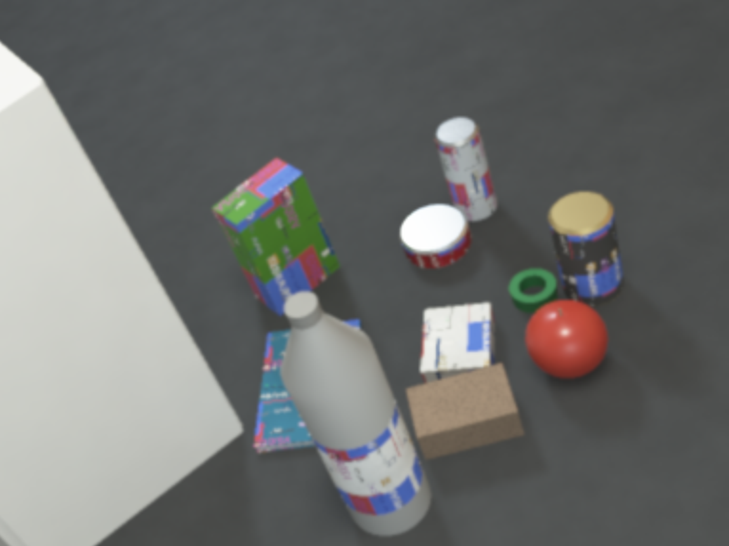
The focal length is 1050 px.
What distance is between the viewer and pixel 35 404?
102.8cm

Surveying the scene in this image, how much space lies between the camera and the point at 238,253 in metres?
1.310

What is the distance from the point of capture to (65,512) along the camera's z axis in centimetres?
112.0

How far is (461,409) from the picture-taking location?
3.683 feet

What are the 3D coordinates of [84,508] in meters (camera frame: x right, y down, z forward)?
(-0.310, 0.263, 1.135)

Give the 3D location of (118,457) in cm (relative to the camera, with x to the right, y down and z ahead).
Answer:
(-26.9, 20.4, 113.1)

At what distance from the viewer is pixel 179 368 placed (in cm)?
112.5

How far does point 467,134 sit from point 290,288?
0.952ft

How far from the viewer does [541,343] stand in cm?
113.0

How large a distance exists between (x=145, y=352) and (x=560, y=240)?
461 millimetres

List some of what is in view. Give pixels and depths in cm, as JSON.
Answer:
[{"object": "box", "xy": [276, 234], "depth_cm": 128.5}, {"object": "can", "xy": [587, 248], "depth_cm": 116.0}]

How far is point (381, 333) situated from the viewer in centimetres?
128.3

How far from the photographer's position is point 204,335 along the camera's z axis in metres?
1.361
